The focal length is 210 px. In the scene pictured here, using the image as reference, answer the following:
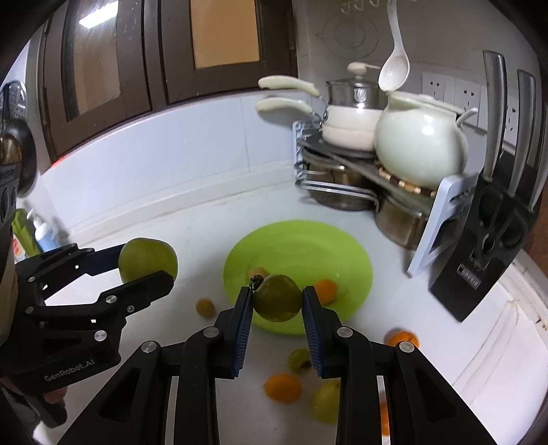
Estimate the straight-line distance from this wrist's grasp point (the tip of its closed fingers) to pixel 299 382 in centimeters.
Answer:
12.4

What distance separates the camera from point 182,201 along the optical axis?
492mm

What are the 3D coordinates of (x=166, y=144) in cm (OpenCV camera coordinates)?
(-25.7, -21.1, 41.1)

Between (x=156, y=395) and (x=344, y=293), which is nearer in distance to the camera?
(x=156, y=395)

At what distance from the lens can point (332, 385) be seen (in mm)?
155

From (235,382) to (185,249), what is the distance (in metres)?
0.268

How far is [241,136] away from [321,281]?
391 mm

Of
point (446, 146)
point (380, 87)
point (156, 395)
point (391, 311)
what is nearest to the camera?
point (156, 395)

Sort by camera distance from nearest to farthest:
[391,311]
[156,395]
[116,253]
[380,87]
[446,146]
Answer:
1. [156,395]
2. [116,253]
3. [446,146]
4. [391,311]
5. [380,87]

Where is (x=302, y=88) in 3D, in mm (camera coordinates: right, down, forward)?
(53, -304, 357)

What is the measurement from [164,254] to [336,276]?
9.56 inches

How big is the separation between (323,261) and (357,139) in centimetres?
23.3

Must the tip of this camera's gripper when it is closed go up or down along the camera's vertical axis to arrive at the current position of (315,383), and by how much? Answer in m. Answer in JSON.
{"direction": "down", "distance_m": 0.128}

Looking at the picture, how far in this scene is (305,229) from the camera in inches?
14.99

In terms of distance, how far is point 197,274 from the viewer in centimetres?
33.0

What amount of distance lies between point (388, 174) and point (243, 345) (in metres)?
0.308

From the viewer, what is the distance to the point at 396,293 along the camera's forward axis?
0.271 meters

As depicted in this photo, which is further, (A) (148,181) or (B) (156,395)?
(A) (148,181)

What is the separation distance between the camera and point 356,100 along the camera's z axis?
321 mm

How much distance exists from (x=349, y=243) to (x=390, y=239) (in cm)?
9.8

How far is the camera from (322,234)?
1.203 feet

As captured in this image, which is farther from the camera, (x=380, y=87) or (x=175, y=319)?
(x=380, y=87)

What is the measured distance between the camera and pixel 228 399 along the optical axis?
0.582ft

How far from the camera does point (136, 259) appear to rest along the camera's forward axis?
121 mm

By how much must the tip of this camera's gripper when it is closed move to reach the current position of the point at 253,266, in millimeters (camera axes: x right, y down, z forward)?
(-38, 12, 200)

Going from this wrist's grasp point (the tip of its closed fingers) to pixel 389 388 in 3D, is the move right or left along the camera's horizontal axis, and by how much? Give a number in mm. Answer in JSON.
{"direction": "right", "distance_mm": 41}

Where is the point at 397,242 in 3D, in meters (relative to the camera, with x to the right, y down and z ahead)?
(0.223, 0.012, 0.347)
